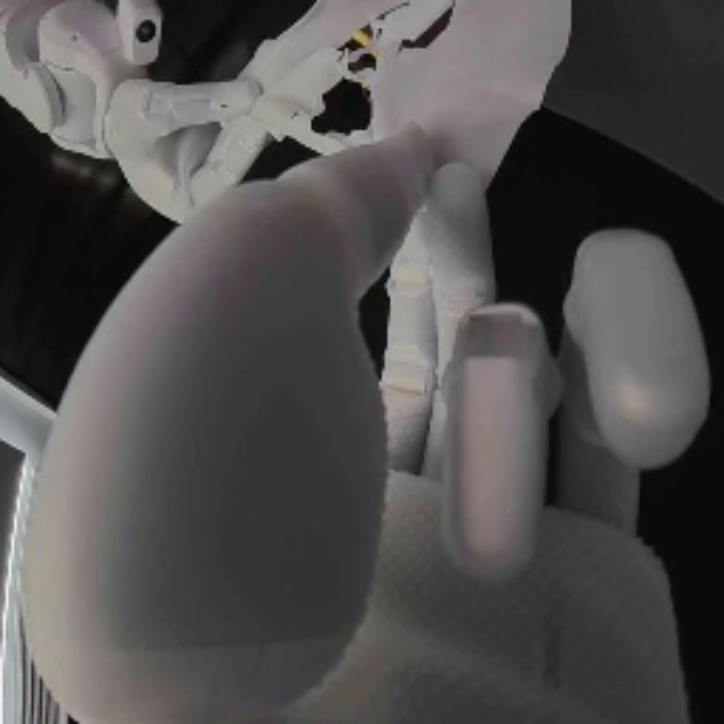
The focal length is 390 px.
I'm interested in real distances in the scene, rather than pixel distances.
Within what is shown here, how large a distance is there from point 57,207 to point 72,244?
0.11 metres

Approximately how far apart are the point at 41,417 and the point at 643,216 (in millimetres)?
1749

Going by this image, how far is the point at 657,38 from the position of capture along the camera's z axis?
168 mm

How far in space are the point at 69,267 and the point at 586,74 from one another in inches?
53.60

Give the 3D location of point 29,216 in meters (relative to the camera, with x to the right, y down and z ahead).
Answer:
(-1.002, -0.316, 0.848)

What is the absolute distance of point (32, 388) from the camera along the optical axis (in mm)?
1177

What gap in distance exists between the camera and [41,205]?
2.784ft

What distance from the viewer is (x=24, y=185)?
788 millimetres

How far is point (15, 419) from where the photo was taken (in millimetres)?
1056

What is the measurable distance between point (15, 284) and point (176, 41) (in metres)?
0.84

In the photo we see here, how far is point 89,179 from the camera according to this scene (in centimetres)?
88.3

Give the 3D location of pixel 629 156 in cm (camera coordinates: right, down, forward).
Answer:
(23.3, -13.1, 26.3)

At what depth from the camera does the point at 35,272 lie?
953 millimetres

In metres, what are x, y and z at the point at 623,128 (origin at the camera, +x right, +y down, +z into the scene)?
(0.220, -0.145, 0.249)

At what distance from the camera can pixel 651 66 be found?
18.6cm

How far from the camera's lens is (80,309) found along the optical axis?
1095 millimetres
